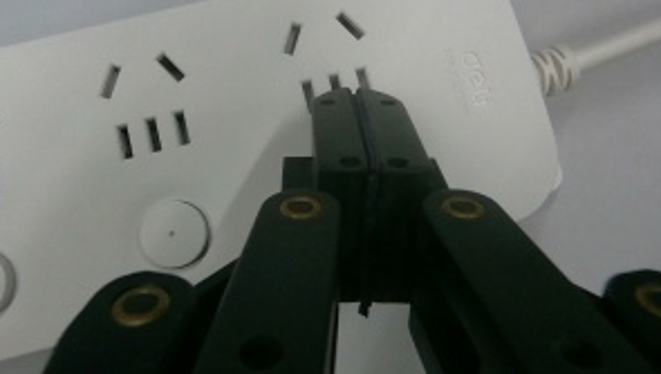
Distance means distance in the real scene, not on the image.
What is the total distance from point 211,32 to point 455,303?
0.263 ft

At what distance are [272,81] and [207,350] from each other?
7.1cm

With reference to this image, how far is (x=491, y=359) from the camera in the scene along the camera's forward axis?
5.8cm

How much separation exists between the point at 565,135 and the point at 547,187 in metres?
0.042

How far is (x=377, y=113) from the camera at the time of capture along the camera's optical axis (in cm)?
9.2

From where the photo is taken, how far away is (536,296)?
0.196ft

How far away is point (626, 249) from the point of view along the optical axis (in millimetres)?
141

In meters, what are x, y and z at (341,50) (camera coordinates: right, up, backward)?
(0.003, 0.032, -0.111)

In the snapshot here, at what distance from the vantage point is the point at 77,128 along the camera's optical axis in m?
0.106

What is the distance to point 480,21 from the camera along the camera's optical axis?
113 millimetres

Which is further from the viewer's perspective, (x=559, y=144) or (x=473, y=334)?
(x=559, y=144)

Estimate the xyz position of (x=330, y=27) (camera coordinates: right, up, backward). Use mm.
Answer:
(0, 37, -111)

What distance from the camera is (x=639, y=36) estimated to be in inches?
4.97

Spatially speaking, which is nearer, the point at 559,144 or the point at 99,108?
the point at 99,108

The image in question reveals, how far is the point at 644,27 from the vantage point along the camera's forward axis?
12.7cm

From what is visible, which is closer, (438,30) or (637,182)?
(438,30)

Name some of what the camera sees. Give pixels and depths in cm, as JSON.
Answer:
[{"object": "strip", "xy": [70, 63], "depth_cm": 10.7}]

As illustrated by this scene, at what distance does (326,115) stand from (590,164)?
3.65 inches
